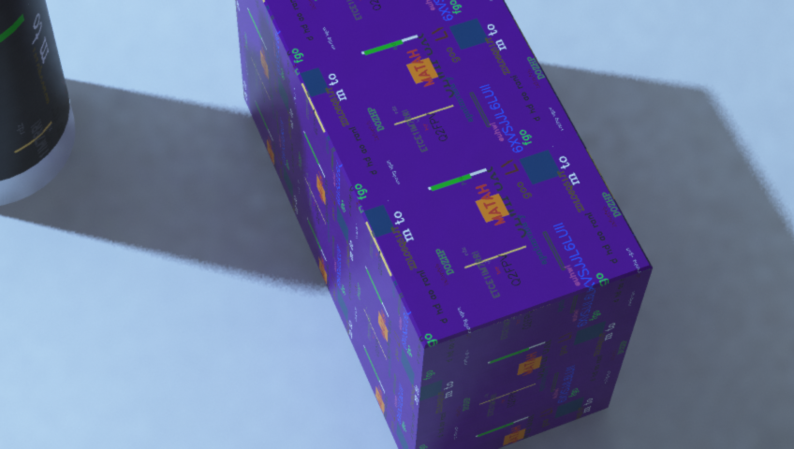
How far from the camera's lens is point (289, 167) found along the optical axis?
56.4cm

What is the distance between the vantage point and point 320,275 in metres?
0.573

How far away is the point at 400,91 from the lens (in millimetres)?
497

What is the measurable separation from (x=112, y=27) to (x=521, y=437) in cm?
22.2

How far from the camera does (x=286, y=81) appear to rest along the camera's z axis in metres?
0.521

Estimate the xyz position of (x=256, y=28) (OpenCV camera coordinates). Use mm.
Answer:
(-46, -64, 540)

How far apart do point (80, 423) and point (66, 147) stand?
10.5cm

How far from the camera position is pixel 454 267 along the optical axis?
466mm

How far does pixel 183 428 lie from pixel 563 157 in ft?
0.512

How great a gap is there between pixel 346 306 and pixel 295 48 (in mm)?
91

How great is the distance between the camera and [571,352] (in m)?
0.497

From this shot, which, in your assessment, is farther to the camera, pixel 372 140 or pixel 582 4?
pixel 582 4

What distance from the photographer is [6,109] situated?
54.2 cm

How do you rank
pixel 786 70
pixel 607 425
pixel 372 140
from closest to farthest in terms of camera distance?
pixel 372 140, pixel 607 425, pixel 786 70

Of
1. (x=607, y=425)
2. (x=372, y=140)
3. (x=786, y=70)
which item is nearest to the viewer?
(x=372, y=140)

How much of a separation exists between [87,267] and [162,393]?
0.055 meters

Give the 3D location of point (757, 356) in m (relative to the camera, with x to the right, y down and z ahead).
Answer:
(0.121, 0.045, 0.561)

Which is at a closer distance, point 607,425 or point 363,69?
point 363,69

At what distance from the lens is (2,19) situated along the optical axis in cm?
50.9

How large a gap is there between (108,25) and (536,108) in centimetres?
20.2

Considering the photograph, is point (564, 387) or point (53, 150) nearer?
point (564, 387)

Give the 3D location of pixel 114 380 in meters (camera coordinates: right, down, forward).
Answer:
(-0.093, 0.051, 0.550)

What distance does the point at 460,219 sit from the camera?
0.475m
